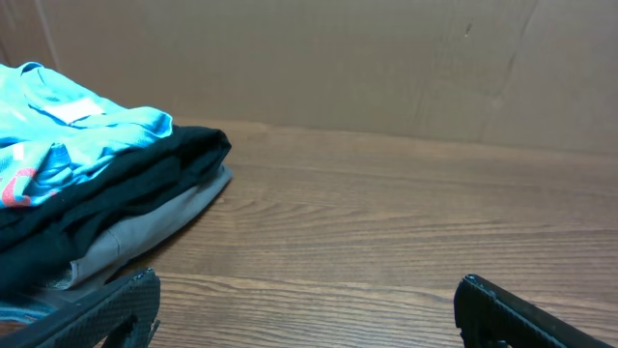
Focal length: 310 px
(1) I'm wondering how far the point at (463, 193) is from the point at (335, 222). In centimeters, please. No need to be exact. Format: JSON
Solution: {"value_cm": 22}
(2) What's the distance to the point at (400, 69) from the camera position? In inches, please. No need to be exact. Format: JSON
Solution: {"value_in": 22}
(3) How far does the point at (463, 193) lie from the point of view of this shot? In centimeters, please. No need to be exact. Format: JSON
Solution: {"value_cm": 47}
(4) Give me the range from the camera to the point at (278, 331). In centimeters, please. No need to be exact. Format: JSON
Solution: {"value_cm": 26}
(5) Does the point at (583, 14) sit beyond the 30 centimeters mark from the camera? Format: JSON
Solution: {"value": true}
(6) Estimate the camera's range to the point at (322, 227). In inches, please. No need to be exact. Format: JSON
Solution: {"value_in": 15}
